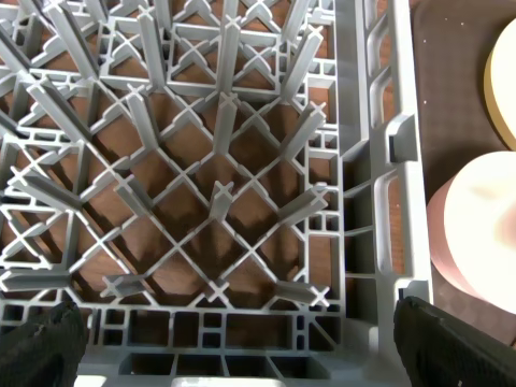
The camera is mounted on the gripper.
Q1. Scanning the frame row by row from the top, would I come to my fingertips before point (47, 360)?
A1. yes

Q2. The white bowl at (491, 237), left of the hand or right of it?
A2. right

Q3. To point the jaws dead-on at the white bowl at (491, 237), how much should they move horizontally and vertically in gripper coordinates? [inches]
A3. 6.6 inches right and 2.1 inches down

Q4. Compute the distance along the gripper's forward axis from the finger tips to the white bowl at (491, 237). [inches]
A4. approx. 4.7 inches

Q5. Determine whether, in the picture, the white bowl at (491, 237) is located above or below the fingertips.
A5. above

